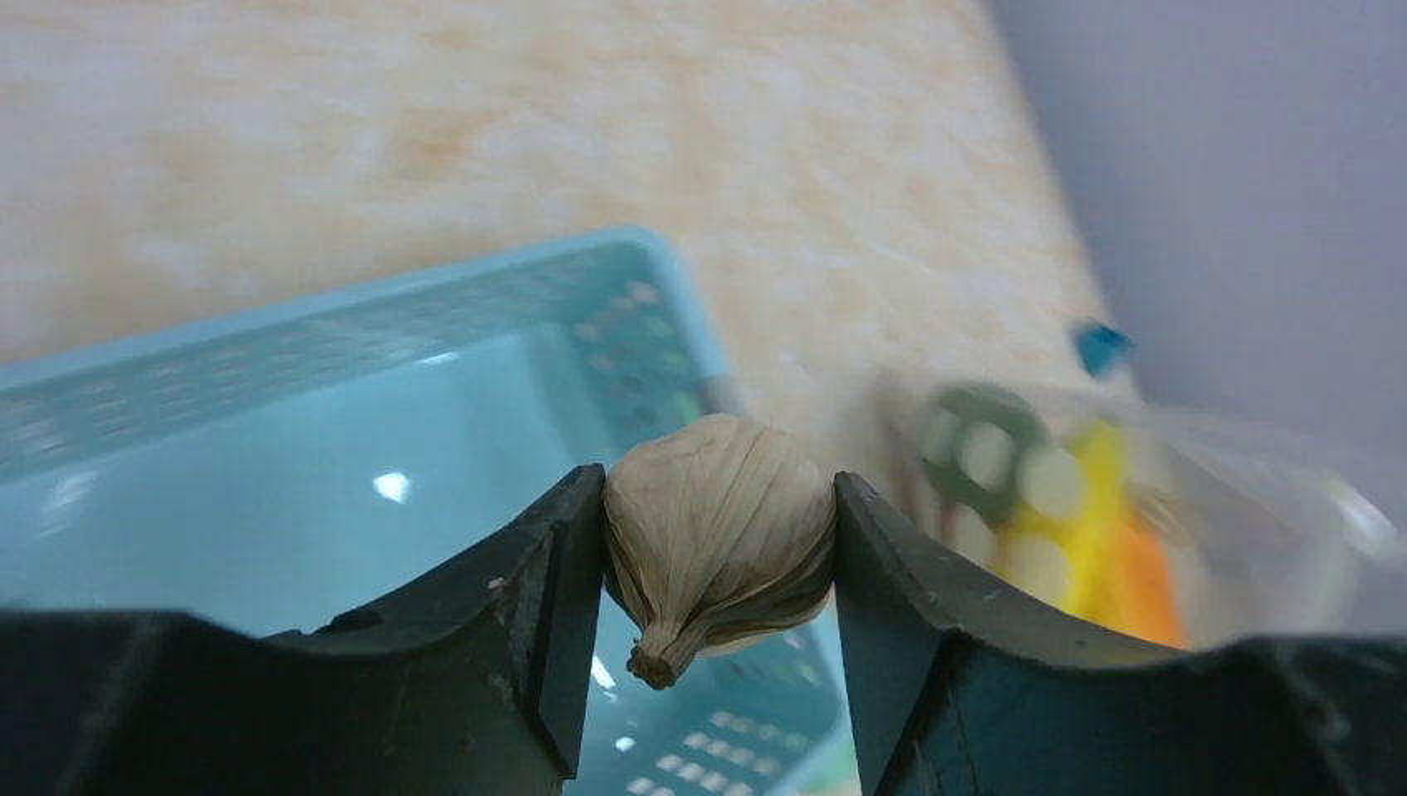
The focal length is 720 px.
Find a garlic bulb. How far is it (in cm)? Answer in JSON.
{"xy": [720, 498], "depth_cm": 12.4}
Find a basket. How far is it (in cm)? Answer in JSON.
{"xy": [261, 456], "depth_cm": 25.3}
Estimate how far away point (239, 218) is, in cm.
26.7
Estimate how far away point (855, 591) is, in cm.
11.2
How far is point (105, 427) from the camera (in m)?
0.211
